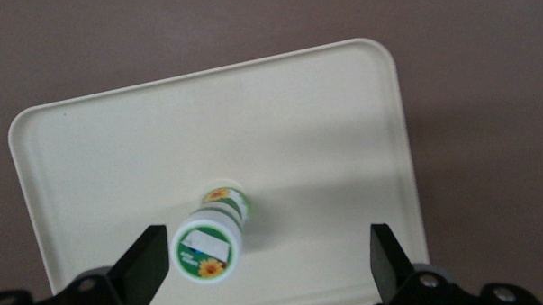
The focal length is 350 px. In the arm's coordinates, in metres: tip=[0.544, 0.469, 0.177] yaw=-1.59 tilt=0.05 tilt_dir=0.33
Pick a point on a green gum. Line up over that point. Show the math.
Green gum: at (211, 237)
Spot straight below the gripper: (287, 146)
Gap right in the picture: about -0.052 m
Gap up in the picture: about -0.047 m
Picture right, in the arm's axes = (cos(yaw), sin(yaw)) = (cos(-1.59), sin(-1.59)) = (-0.019, -1.000)
Picture up, in the arm's axes = (-sin(yaw), cos(yaw)) = (1.000, -0.019)
Move = gap right * picture right + gap up * picture up = -0.052 * (-0.019, -1.000) + (-0.047) * (1.000, -0.019) = (-0.046, 0.053) m
New position = tip + move = (0.544, 0.469) + (-0.046, 0.053) = (0.498, 0.522) m
Length of the move = sqrt((-0.046)^2 + 0.053^2) = 0.070 m
Lined up before moving (within 0.02 m)? 0.070 >= 0.02, so no
